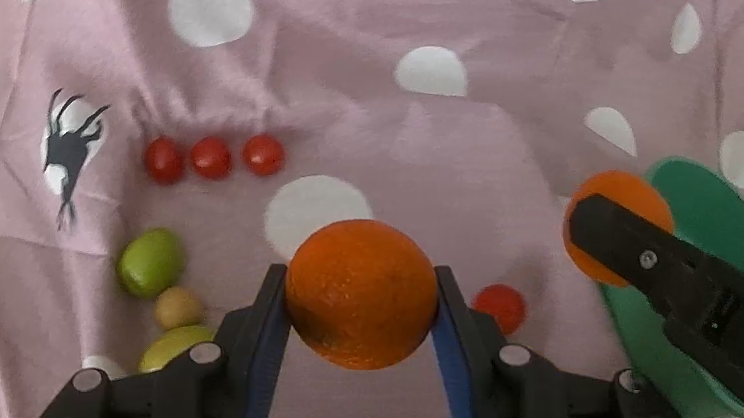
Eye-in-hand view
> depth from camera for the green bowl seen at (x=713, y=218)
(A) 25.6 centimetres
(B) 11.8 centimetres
(A) 25.6 centimetres
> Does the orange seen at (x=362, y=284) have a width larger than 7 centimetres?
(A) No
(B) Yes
(A) No
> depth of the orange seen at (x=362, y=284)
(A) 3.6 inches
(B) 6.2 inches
(A) 3.6 inches
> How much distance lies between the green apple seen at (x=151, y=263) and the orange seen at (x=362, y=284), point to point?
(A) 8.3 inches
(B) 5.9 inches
(B) 5.9 inches
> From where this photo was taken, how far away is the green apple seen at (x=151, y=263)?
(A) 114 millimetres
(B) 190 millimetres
(B) 190 millimetres
